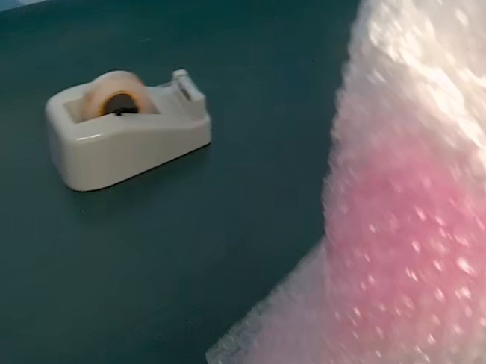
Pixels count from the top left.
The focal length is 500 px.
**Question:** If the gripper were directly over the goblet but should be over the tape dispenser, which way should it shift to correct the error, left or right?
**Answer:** left

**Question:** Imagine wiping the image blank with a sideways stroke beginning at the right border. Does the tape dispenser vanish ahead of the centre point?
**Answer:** no

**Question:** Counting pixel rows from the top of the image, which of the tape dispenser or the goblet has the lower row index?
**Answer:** the tape dispenser

